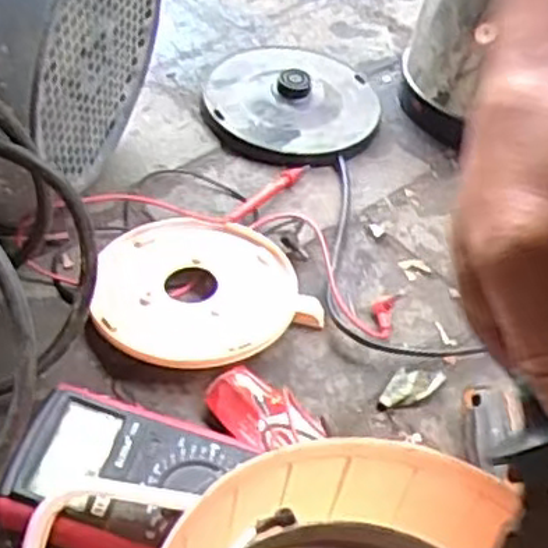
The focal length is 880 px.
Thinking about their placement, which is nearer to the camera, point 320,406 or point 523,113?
point 523,113

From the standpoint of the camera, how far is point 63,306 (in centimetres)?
60.9

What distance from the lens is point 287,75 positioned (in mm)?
769

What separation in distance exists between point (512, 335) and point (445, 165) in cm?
53.3

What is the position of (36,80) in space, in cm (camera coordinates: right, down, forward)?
(-13.8, -11.3, 50.2)

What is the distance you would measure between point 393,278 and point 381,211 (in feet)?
0.236

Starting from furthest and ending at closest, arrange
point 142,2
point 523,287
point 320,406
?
1. point 142,2
2. point 320,406
3. point 523,287

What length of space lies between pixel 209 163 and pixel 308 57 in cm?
17.5

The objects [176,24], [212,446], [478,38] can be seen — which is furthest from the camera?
[176,24]

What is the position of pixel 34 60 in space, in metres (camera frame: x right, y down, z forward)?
(-0.137, -0.123, 0.493)

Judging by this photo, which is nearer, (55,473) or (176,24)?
(55,473)

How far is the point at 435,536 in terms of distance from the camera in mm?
307

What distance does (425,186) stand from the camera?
73.7 cm

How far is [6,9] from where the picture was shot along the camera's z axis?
473 millimetres

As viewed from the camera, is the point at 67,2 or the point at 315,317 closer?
the point at 67,2

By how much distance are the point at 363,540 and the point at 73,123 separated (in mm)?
379

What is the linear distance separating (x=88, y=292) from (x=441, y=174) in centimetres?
35.4

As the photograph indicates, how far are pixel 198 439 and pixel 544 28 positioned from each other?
319 millimetres

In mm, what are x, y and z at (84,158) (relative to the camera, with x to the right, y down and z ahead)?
(-137, -84, 625)

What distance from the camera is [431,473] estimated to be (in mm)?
306

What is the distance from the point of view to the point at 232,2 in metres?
0.927

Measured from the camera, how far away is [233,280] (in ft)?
2.006

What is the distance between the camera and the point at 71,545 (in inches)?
18.39
